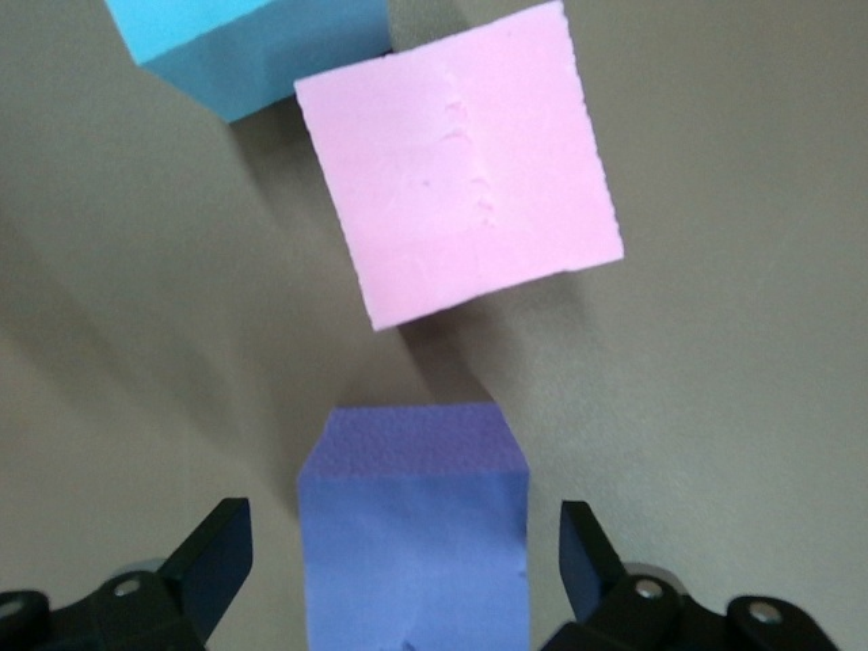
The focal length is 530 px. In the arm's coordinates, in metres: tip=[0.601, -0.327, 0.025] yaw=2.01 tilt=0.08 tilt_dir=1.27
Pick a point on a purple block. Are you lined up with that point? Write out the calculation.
Purple block: at (414, 530)
Going straight down, the gripper lands at: (405, 530)
Offset right in the picture ≈ 0.004 m
Offset up in the picture ≈ 0.015 m
Picture right, in the arm's axes = (cos(yaw), sin(yaw)) = (cos(2.01), sin(2.01)) = (-0.425, 0.905)
Picture up, in the arm's axes = (-sin(yaw), cos(yaw)) = (-0.905, -0.425)
Move = offset right · picture right + offset up · picture up = 0.004 · (-0.425, 0.905) + 0.015 · (-0.905, -0.425) = (-0.015, -0.003) m
Goal = tip + move = (0.601, -0.327) + (-0.015, -0.003) = (0.586, -0.330) m
Length of the move = √((-0.015)² + (-0.003)²) = 0.015 m
Lined up (within 0.02 m)? 0.015 < 0.02, so yes
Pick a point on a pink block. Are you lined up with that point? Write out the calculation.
Pink block: at (461, 178)
Going straight down, the gripper lands at: (405, 530)
Offset right in the picture ≈ 0.017 m
Offset up in the picture ≈ 0.102 m
Picture right, in the arm's axes = (cos(yaw), sin(yaw)) = (cos(2.01), sin(2.01)) = (-0.425, 0.905)
Picture up, in the arm's axes = (-sin(yaw), cos(yaw)) = (-0.905, -0.425)
Move = offset right · picture right + offset up · picture up = 0.017 · (-0.425, 0.905) + 0.102 · (-0.905, -0.425) = (-0.100, -0.028) m
Goal = tip + move = (0.601, -0.327) + (-0.100, -0.028) = (0.501, -0.355) m
Length of the move = √((-0.100)² + (-0.028)²) = 0.104 m
Lined up (within 0.02 m)? 0.104 ≥ 0.02, so no
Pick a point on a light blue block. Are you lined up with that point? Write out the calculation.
Light blue block: at (246, 46)
Going straight down, the gripper lands at: (405, 530)
Offset right in the picture ≈ -0.034 m
Offset up in the picture ≈ 0.136 m
Picture right, in the arm's axes = (cos(yaw), sin(yaw)) = (cos(2.01), sin(2.01)) = (-0.425, 0.905)
Picture up, in the arm's axes = (-sin(yaw), cos(yaw)) = (-0.905, -0.425)
Move = offset right · picture right + offset up · picture up = -0.034 · (-0.425, 0.905) + 0.136 · (-0.905, -0.425) = (-0.109, -0.089) m
Goal = tip + move = (0.601, -0.327) + (-0.109, -0.089) = (0.492, -0.416) m
Length of the move = √((-0.109)² + (-0.089)²) = 0.141 m
Lined up (within 0.02 m)? 0.141 ≥ 0.02, so no
